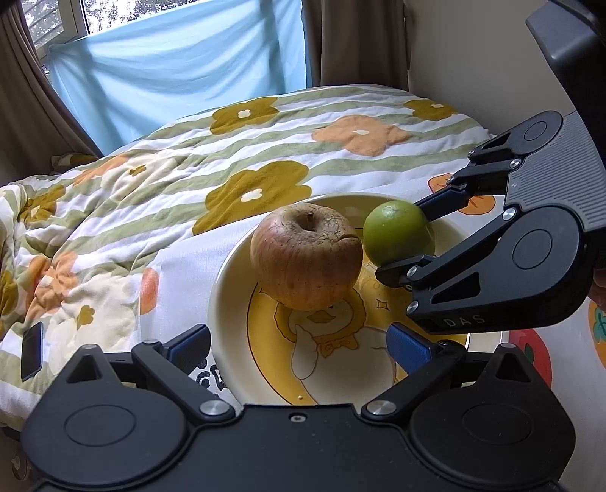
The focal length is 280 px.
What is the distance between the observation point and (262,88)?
1.27 meters

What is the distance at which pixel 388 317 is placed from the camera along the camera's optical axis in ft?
0.62

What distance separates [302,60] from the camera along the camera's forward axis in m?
1.23

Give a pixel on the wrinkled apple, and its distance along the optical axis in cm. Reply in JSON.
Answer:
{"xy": [306, 255], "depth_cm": 15.7}

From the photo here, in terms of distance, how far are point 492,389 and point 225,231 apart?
273 mm

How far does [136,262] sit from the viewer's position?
1.799 ft

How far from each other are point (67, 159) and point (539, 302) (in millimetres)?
1665

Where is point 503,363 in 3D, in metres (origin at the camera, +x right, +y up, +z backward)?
(0.069, -0.034, -0.073)

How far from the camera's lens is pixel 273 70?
4.026 ft

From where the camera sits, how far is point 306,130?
2.654 ft

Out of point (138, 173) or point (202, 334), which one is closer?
point (202, 334)

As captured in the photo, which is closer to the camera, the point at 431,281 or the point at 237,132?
the point at 431,281

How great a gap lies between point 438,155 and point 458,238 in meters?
0.61

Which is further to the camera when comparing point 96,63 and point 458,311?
point 96,63

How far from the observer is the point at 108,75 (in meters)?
0.91

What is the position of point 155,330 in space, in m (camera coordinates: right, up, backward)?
(-0.114, -0.054, -0.200)

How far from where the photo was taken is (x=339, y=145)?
0.73 m

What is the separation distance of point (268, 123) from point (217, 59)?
0.64 metres
